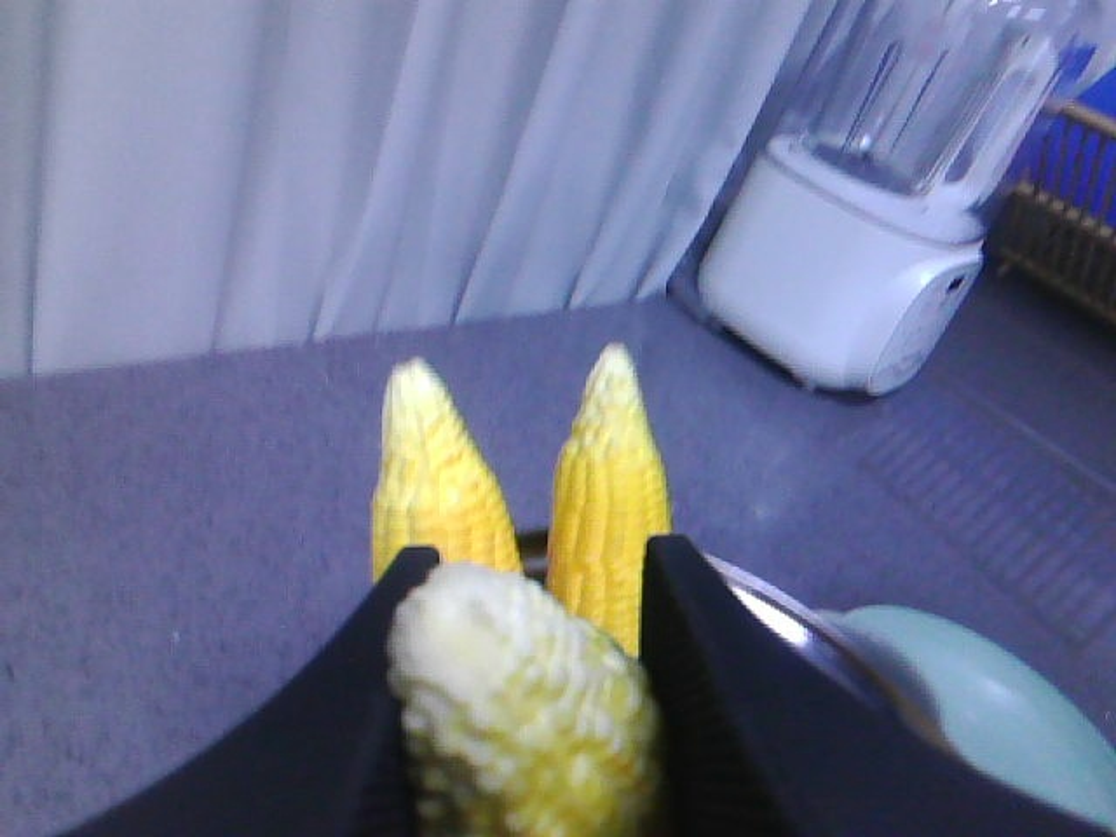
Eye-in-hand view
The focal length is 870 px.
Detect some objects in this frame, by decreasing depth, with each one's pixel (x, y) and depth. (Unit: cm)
dark woven basket: [1055, 227]; 120.7 cm
white blender: [848, 248]; 74.2 cm
light green bowl: [998, 714]; 51.9 cm
metal bowl: [841, 656]; 33.1 cm

